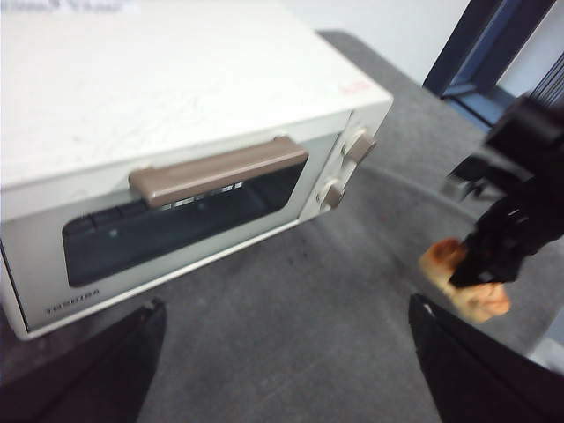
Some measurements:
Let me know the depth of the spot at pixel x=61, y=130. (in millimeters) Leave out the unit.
236
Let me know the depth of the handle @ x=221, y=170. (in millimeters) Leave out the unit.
275
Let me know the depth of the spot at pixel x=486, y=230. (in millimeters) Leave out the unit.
413
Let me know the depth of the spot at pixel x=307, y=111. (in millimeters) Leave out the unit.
338
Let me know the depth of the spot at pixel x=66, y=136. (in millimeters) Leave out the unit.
235
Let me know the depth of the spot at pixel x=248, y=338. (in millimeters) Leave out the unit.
407
